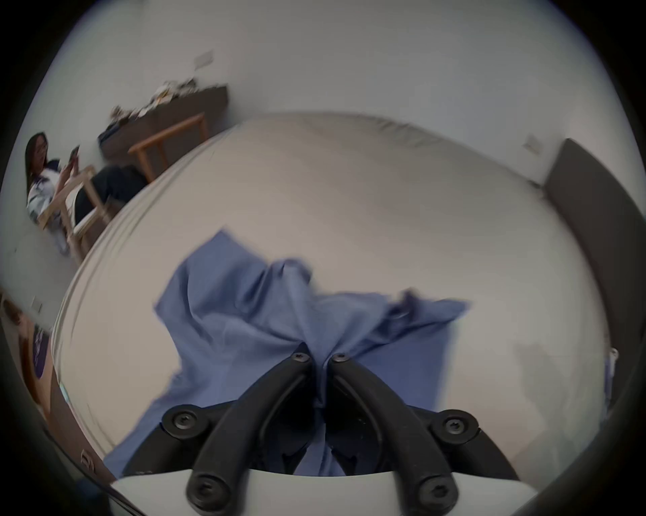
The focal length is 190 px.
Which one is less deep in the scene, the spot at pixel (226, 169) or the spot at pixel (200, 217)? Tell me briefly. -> the spot at pixel (200, 217)
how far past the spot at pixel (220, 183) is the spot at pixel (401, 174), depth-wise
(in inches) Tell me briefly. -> The spot at pixel (401, 174) is 2.5 inches farther back.
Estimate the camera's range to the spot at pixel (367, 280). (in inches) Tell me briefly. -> About 9.9 inches.
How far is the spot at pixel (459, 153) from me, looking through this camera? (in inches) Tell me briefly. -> I'd say 29.1 inches.
